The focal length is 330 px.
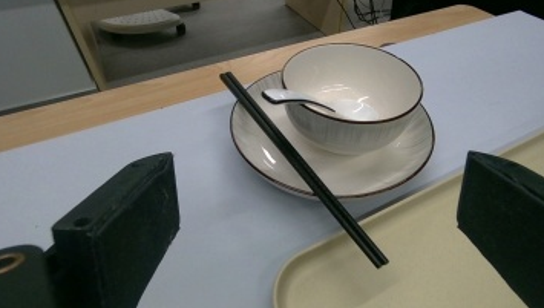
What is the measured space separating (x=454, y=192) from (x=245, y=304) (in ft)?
0.622

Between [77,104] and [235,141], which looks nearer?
[235,141]

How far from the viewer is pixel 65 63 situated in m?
1.213

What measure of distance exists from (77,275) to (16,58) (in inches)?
54.72

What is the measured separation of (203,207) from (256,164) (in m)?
0.056

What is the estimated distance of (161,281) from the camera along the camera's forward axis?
0.754ft

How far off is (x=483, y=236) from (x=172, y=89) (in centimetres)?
40.0

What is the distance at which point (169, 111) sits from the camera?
362 millimetres

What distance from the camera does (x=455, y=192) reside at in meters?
0.273

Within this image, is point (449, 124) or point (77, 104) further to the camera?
point (77, 104)

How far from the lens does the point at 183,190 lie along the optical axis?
0.286m

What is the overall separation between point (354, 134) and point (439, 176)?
0.345ft

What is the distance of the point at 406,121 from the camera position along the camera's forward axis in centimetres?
24.9

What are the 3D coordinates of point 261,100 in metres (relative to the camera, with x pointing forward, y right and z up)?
(0.336, -0.011, 0.054)

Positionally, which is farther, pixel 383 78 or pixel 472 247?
pixel 383 78

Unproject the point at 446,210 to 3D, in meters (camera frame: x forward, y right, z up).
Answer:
(0.261, 0.140, -0.045)

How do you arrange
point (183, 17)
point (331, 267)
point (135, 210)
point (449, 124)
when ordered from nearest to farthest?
point (135, 210), point (331, 267), point (449, 124), point (183, 17)

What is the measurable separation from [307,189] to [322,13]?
1.657 metres

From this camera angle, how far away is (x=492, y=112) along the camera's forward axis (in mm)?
351

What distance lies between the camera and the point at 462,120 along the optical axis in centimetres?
34.2

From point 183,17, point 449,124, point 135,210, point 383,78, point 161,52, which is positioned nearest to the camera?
point 135,210

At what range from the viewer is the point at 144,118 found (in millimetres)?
353

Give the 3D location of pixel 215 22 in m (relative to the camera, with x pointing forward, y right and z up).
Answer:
(1.837, -0.313, 0.730)
